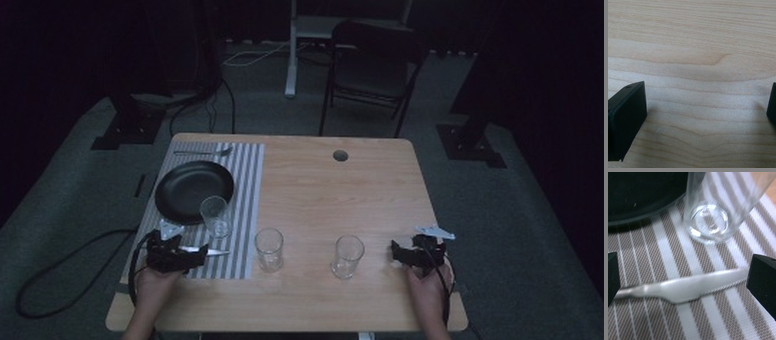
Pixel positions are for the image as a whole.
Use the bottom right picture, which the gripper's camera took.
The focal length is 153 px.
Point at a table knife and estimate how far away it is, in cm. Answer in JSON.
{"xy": [686, 287], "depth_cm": 13.2}
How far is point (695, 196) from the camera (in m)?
0.117
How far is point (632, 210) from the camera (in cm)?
15.6
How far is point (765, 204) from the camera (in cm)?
18.5
